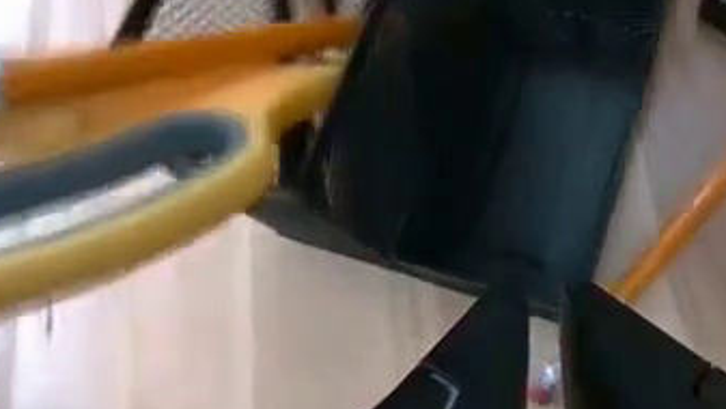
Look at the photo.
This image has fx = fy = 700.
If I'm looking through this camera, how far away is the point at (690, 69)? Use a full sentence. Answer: The depth of the point at (690, 69) is 21.7 cm.
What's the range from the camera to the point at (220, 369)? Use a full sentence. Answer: The z-distance from the camera to the point at (220, 369) is 24.3 cm.
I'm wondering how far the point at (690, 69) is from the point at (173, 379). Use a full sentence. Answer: The real-world distance between the point at (173, 379) and the point at (690, 69) is approximately 20.1 cm.
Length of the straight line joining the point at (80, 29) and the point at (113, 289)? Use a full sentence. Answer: As the crow flies, the point at (80, 29) to the point at (113, 289) is 11.1 cm.
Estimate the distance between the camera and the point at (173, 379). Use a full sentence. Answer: The point at (173, 379) lies at roughly 24.8 cm from the camera.
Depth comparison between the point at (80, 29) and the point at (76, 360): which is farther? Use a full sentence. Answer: Comparing the point at (76, 360) and the point at (80, 29), the more distant object is the point at (80, 29).
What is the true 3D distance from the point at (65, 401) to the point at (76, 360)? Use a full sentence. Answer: The distance of the point at (65, 401) from the point at (76, 360) is about 1.4 cm.
